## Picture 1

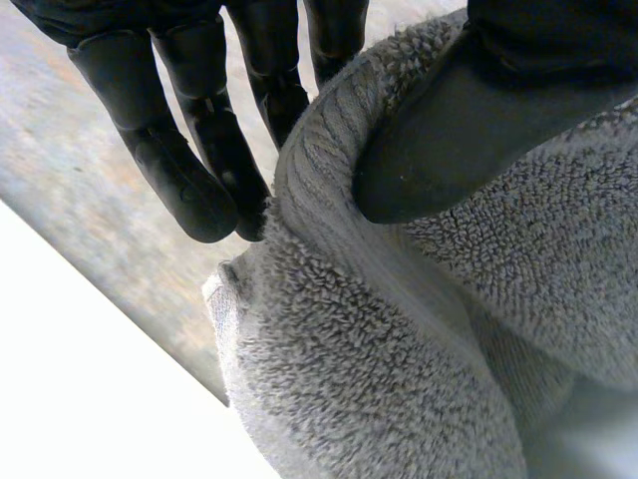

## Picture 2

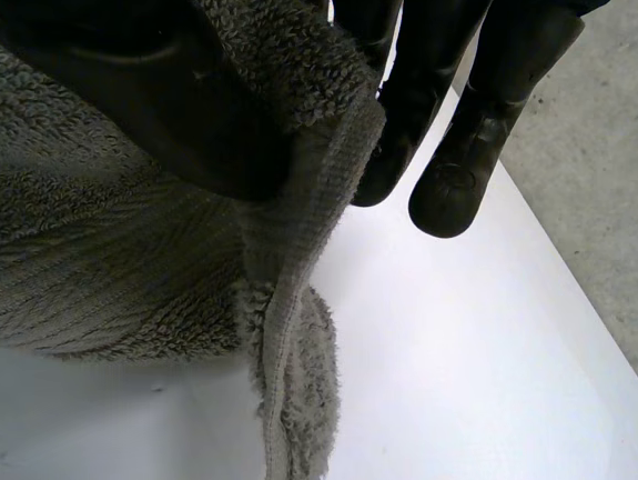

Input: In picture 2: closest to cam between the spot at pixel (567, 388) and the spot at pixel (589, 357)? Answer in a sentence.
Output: For the spot at pixel (567, 388) versus the spot at pixel (589, 357), closer to the camera is the spot at pixel (567, 388).
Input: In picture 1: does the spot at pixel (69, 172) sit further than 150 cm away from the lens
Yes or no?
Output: no
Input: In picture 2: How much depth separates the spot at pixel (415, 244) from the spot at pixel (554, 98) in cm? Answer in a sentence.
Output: The difference in camera distance, the spot at pixel (554, 98) minus the spot at pixel (415, 244), is 23.0 cm.
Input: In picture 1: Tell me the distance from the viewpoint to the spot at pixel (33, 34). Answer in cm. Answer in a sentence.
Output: From where the picture was taken, the spot at pixel (33, 34) is about 58.9 cm away.
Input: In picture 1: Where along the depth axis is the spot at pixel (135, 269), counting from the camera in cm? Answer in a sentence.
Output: Measured from the camera, the spot at pixel (135, 269) is 67.1 cm away.
